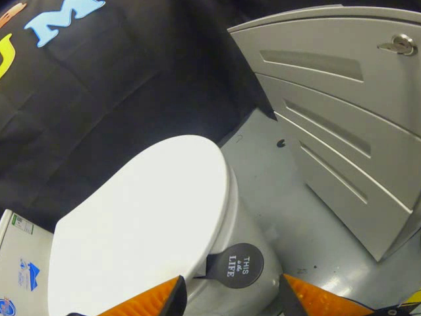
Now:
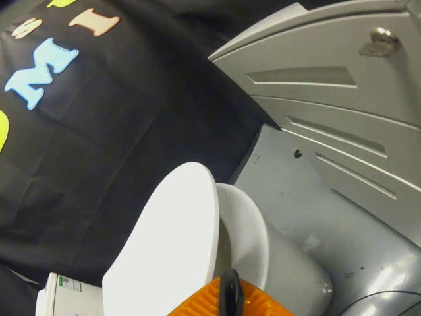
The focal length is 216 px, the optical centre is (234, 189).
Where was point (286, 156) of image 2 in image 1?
[269, 144]
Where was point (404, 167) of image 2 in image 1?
[385, 172]
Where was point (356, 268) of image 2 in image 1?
[309, 265]
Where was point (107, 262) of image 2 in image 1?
[65, 208]
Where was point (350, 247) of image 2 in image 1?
[306, 243]
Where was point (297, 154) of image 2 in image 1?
[280, 144]
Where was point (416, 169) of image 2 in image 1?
[396, 175]
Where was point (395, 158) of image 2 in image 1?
[378, 160]
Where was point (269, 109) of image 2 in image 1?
[269, 89]
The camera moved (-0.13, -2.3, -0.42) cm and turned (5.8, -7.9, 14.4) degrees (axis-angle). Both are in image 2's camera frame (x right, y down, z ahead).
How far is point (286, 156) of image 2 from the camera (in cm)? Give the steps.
In image 1: (269, 144)
Lens distortion: too large to triangulate
Estimated depth ≈ 98.9 cm
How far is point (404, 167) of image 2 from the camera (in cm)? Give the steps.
In image 1: (385, 172)
Lens distortion: too large to triangulate
Estimated depth ≈ 20.5 cm
